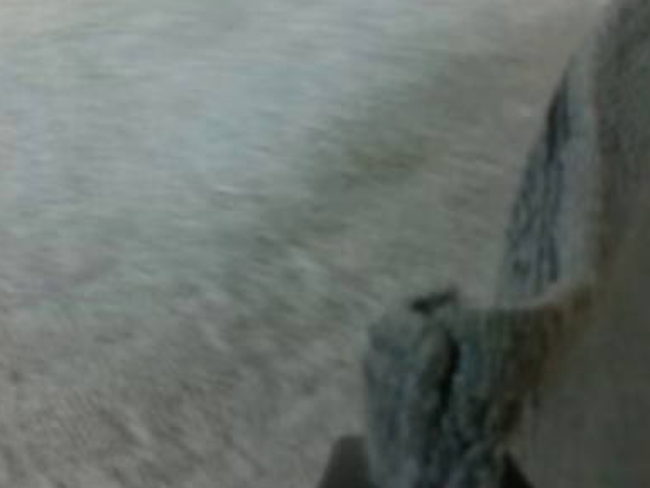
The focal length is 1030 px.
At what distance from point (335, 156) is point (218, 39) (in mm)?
43

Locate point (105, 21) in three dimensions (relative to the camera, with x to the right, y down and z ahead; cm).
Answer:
(-5.7, -5.8, 27.3)

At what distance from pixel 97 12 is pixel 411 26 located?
0.08m

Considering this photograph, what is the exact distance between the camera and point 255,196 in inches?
10.70

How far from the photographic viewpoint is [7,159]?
26.8 centimetres

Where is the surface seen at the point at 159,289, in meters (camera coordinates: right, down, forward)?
(-0.043, 0.012, 0.268)

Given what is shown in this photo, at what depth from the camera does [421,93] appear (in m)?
0.28

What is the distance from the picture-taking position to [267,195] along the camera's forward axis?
10.72 inches

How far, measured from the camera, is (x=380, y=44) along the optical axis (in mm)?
278

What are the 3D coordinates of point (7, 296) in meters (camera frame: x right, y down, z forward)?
(-0.080, 0.013, 0.265)

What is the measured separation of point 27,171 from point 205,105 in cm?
4.8

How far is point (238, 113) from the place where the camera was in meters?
0.27

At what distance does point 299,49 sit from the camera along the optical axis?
27.6cm

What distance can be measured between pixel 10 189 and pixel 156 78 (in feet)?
0.15

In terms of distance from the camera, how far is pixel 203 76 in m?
0.27

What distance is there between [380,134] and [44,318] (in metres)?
0.10

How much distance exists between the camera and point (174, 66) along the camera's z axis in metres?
0.27

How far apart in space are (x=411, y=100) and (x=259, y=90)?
4.1 cm
